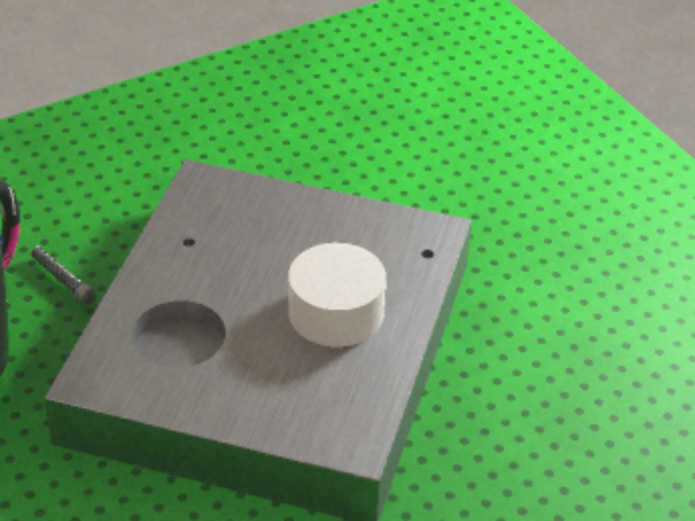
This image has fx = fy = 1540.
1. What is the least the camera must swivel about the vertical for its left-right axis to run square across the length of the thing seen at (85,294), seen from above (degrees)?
44 deg
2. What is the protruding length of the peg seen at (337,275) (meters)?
0.03 m
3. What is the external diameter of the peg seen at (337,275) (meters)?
0.05 m
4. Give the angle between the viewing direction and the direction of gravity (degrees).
47 deg
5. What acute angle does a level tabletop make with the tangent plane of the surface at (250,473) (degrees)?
90 deg
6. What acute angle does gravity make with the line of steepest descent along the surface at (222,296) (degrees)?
90 deg
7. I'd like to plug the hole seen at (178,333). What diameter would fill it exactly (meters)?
0.05 m
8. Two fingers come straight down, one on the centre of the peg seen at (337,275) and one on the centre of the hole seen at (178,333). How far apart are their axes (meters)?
0.08 m
